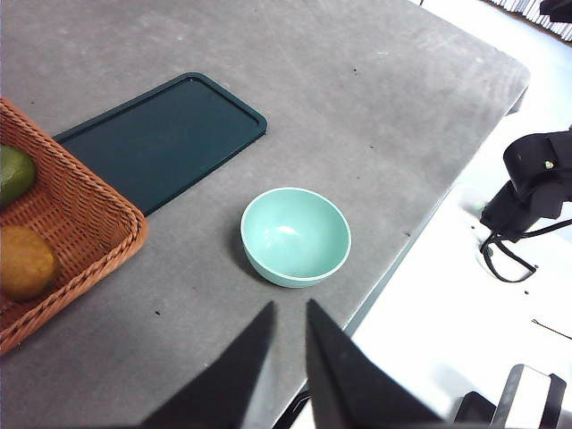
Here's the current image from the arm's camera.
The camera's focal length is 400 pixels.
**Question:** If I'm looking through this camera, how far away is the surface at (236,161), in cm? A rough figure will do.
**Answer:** Measured from the camera, the surface at (236,161) is 55 cm away.

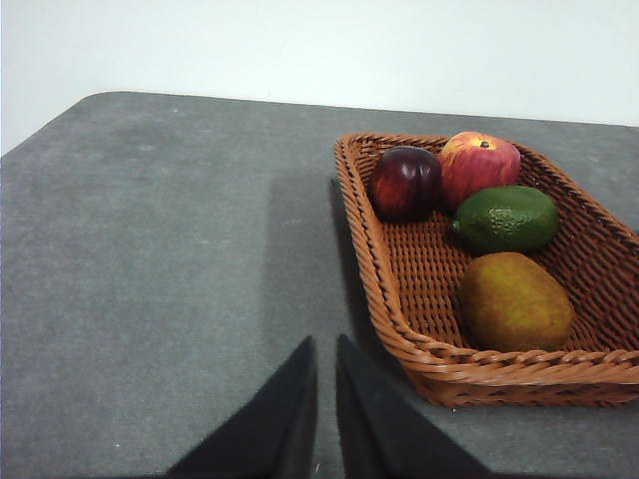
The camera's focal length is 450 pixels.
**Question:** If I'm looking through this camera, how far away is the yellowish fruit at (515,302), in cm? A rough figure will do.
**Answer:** Measured from the camera, the yellowish fruit at (515,302) is 25 cm away.

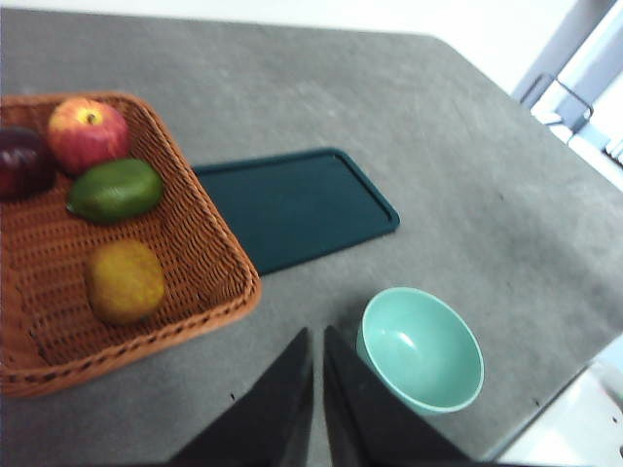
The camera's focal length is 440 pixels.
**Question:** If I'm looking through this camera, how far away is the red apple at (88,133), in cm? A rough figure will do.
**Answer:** Measured from the camera, the red apple at (88,133) is 40 cm away.

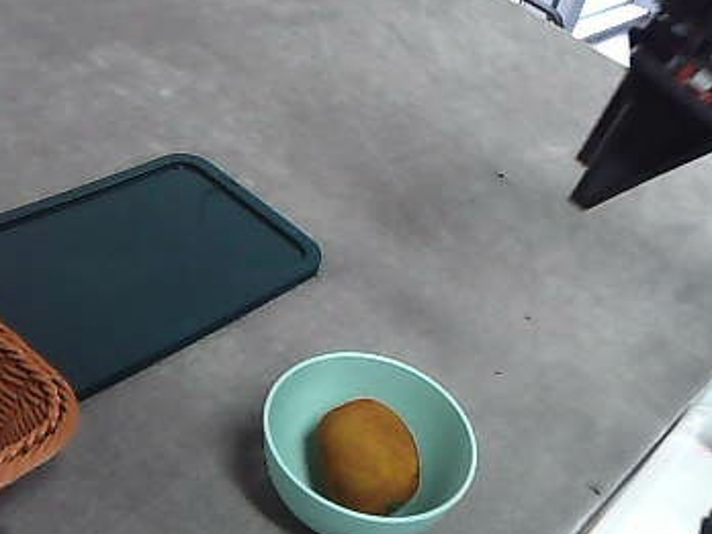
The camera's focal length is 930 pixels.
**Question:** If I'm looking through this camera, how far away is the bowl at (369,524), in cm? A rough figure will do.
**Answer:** Measured from the camera, the bowl at (369,524) is 47 cm away.

